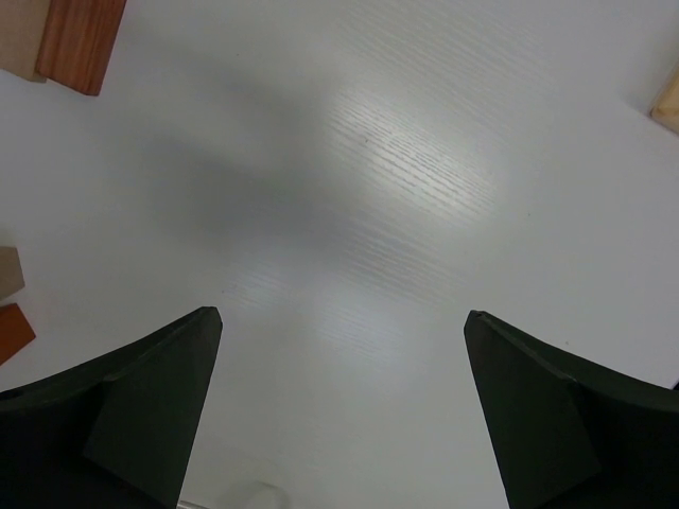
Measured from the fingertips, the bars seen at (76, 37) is 8.9 in away.
